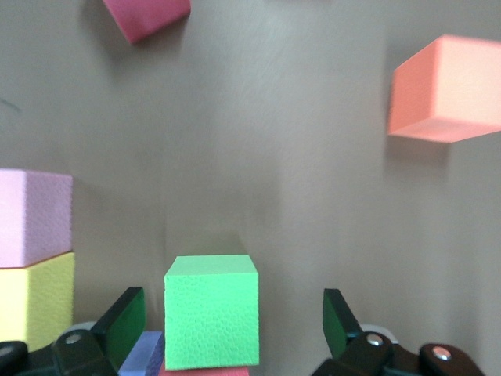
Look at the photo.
Input: Test item: indicate whether the yellow block at (35, 291) is located left or right of the gripper.
[A] right [B] left
Output: B
Input: How far does the arm still need to advance before the fingertips are even with the pink block at (35, 199)?
[A] 3.5 centimetres [B] 2.1 centimetres
Output: A
Input: Move the end effector until it points at the pink block at (35, 199) — how far in each direction, sideways and vertical?
[A] left 13.0 centimetres, then down 5.4 centimetres [B] left 13.0 centimetres, then up 5.4 centimetres [C] right 13.0 centimetres, then down 5.4 centimetres [D] right 13.0 centimetres, then up 5.4 centimetres
Output: B
Input: Measured only along the gripper's pointing direction, how far away from the fingertips is the yellow block at (35, 291)?
[A] 9.9 centimetres [B] 5.2 centimetres [C] 2.8 centimetres [D] 18.7 centimetres
Output: C
